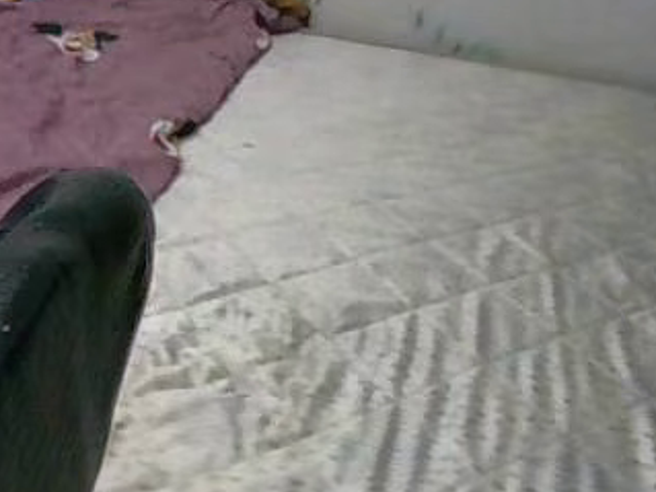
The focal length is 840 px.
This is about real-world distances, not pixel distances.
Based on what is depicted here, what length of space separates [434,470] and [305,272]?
0.840ft

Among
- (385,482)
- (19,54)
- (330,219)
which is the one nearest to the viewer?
(385,482)

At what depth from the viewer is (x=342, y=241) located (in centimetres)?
85.7

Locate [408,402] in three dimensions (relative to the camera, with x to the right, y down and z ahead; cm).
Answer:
(6.3, 12.1, 66.5)

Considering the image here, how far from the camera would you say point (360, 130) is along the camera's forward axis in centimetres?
109.5

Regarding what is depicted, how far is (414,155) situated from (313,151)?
0.13m

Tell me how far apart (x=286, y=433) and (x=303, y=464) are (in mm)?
31

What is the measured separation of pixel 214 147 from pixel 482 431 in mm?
512

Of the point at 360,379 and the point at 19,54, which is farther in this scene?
the point at 19,54

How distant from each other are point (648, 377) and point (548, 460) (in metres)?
0.15

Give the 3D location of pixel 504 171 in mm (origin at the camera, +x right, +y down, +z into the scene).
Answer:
(221, -92, 1034)

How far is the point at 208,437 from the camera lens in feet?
2.02

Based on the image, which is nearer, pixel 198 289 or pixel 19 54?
pixel 198 289

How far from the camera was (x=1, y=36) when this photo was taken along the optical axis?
117.1 cm

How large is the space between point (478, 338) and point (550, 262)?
0.17 m

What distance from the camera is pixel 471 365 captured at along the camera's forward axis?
0.71m

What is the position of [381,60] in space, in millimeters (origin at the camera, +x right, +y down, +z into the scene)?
(88, -302, 1349)

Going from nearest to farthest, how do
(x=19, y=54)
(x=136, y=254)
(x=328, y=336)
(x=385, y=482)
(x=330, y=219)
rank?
(x=136, y=254), (x=385, y=482), (x=328, y=336), (x=330, y=219), (x=19, y=54)

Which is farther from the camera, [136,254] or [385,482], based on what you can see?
[385,482]

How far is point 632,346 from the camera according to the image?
75.5cm

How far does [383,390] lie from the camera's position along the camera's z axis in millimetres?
674

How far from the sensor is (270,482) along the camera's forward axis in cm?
58.5

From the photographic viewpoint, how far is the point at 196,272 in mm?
787
